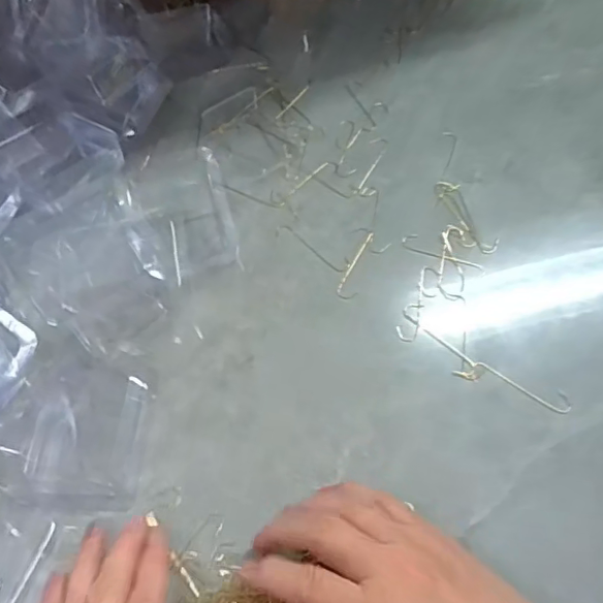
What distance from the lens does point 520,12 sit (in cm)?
55.7

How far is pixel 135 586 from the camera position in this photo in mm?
295

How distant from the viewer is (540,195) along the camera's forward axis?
17.47 inches

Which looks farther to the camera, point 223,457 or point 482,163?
point 482,163

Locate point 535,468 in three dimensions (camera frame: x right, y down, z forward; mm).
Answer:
(138, 98, 340)

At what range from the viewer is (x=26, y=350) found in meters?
0.385

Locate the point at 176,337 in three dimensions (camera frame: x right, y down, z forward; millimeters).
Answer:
(-87, 25, 399)

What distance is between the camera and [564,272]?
0.404m

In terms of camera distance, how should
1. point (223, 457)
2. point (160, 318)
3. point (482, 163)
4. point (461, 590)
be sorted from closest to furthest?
1. point (461, 590)
2. point (223, 457)
3. point (160, 318)
4. point (482, 163)

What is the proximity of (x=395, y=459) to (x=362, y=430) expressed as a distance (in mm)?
26

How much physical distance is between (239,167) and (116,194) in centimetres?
9.8

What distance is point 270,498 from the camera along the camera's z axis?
339 millimetres

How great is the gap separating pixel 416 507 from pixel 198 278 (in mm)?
215

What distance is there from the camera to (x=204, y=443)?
0.362 m

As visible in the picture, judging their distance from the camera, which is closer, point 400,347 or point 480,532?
point 480,532

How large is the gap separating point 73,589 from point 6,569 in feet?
0.173

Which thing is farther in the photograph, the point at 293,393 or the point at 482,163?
the point at 482,163

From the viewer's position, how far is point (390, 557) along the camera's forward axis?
27.8cm

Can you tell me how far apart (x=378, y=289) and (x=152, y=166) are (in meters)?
0.219

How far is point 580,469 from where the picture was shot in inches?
13.31

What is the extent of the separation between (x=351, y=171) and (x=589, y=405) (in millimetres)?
245

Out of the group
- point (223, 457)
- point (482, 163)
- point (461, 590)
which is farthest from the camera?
point (482, 163)

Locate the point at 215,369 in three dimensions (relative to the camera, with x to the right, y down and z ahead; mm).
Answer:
(-58, 45, 386)
